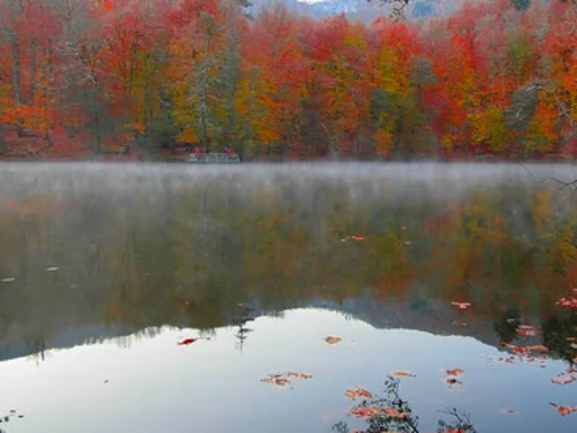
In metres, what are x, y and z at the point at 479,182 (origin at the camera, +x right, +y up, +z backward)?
(12.12, 2.19, -36.17)

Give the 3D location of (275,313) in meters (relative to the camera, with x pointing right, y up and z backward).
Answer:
(-0.16, -1.37, -8.42)

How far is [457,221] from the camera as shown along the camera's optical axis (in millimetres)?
17544

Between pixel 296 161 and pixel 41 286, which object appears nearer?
pixel 41 286

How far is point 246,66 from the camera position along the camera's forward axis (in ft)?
167

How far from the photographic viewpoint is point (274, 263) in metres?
11.8

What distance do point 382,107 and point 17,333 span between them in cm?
5259

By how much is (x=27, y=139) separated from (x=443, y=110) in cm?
3950

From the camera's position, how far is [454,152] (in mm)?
61430

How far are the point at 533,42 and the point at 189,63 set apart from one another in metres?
34.8

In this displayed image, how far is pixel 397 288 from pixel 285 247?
13.8 ft

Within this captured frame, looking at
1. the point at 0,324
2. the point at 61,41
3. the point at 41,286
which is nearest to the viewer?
the point at 0,324

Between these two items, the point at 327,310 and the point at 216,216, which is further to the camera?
the point at 216,216

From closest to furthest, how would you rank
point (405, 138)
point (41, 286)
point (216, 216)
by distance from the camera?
point (41, 286) → point (216, 216) → point (405, 138)

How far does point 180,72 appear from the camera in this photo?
51.3 m

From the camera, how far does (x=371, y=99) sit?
188 ft

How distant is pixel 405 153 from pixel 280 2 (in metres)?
19.4

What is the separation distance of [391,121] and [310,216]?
41268 millimetres

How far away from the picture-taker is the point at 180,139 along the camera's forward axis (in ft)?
169

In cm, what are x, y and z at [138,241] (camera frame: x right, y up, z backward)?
(-339, -56, -1388)

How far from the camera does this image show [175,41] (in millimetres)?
53086

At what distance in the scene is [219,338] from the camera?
7.31 meters

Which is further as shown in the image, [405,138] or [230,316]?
[405,138]
